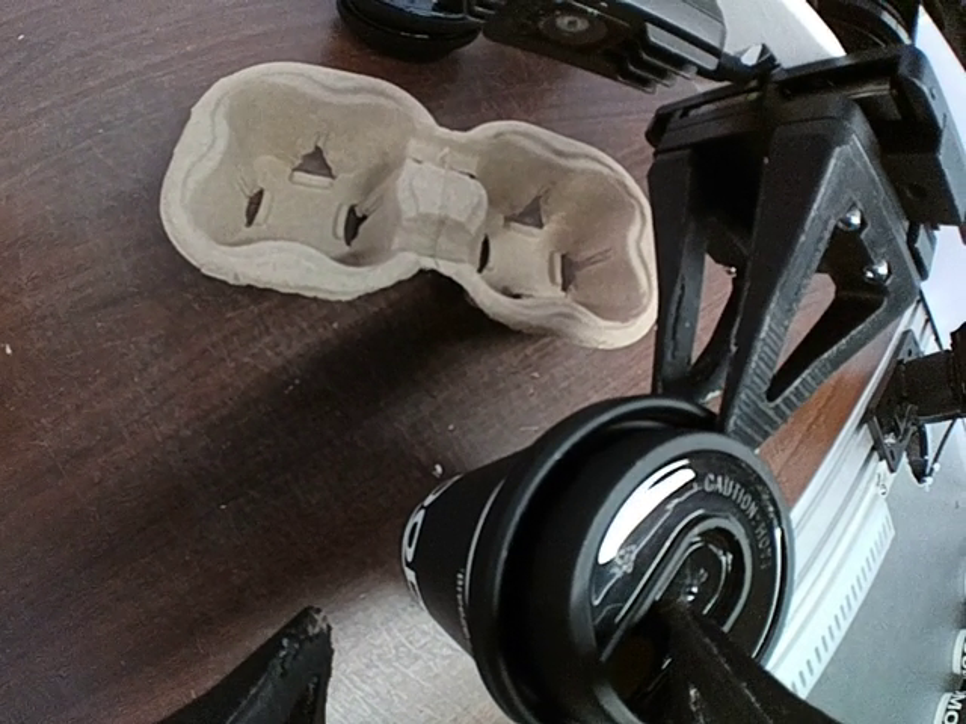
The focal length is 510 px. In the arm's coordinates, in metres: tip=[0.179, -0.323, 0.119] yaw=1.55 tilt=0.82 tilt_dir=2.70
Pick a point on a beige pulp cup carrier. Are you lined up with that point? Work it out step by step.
Beige pulp cup carrier: pixel (409, 198)
Where the gripper would land, going straight down: (502, 640)
Offset right in the picture ≈ -0.013 m
Offset up in the picture ≈ 0.145 m
Picture right, in the arm's axes = (cos(yaw), sin(yaw)) = (cos(1.55), sin(1.55)) = (0.021, 1.000)
Picture up, in the arm's axes = (-sin(yaw), cos(yaw)) = (-1.000, 0.021)
Move = offset right × picture right + offset up × picture up = -0.013 × (0.021, 1.000) + 0.145 × (-1.000, 0.021) = (-0.145, -0.010) m
New position = tip + move = (0.179, -0.323) + (-0.145, -0.010) = (0.034, -0.333) m
Distance to move = √((-0.145)² + (-0.010)²) = 0.145 m
Lined up (within 0.02 m)? 0.145 ≥ 0.02, so no
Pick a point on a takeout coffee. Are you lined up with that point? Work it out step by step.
Takeout coffee: pixel (498, 560)
Where the gripper would land, going straight down: (502, 640)
Offset right in the picture ≈ -0.004 m
Offset up in the picture ≈ 0.018 m
Picture right, in the arm's axes = (cos(yaw), sin(yaw)) = (cos(1.55), sin(1.55)) = (0.021, 1.000)
Picture up, in the arm's axes = (-sin(yaw), cos(yaw)) = (-1.000, 0.021)
Move = offset right × picture right + offset up × picture up = -0.004 × (0.021, 1.000) + 0.018 × (-1.000, 0.021) = (-0.018, -0.004) m
New position = tip + move = (0.179, -0.323) + (-0.018, -0.004) = (0.161, -0.327) m
Distance to move = √((-0.018)² + (-0.004)²) = 0.018 m
Lined up (within 0.02 m)? 0.018 < 0.02, so yes
